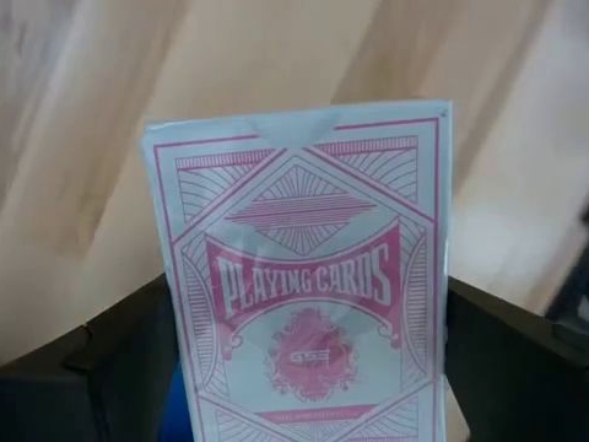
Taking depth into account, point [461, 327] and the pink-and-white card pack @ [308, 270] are 3.6 centimeters apart.
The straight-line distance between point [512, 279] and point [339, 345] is 26.2 centimeters.
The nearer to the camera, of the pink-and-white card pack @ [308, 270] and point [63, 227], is the pink-and-white card pack @ [308, 270].
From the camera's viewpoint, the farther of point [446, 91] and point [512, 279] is point [512, 279].
